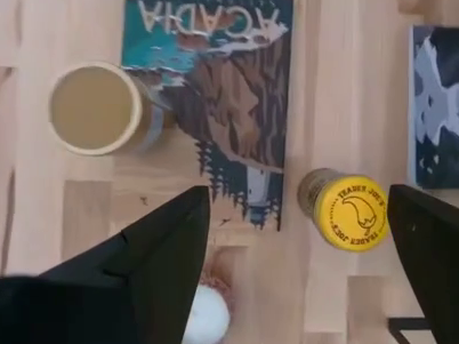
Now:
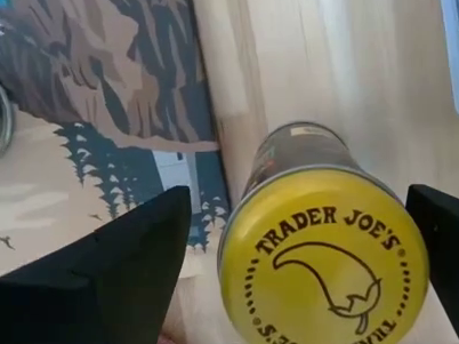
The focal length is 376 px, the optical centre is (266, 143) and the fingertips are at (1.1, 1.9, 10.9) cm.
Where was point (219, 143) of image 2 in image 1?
[283, 170]
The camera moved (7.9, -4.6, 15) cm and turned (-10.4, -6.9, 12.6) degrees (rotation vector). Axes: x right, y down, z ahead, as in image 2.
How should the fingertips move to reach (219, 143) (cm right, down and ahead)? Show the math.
Same point in image 1: (283, 170)
Lens distortion: small
With the camera's turn undone = (283, 170) rotated by (10.4, 6.9, -12.6) degrees = (327, 92)
Shift in x = 327 - 219 = 108 px
Pixels from centre = 327 - 266 = 61 px
Depth = (focal length * move right - pixels from centre * move ahead) / shift = (376 * 7.9 - 61 * 15) / 108 = (2970.4 - 915) / 108 = 2055.4 / 108 = 19.0 cm
Right of the camera = (x - centre x) * depth / focal length = (219 - 266) * 19.0 / 376 = -2.4 cm
Down from the camera = (y - centre y) * depth / focal length = (143 - 143) * 19.0 / 376 = 0.0 cm
From the fingertips = (right, down, depth) - fingertips = (-2.4, 0.0, 19.0) - (1.1, 1.9, 10.9) = (-3.5, -1.9, 8.1) cm
Would the fingertips close on that exact spot? no
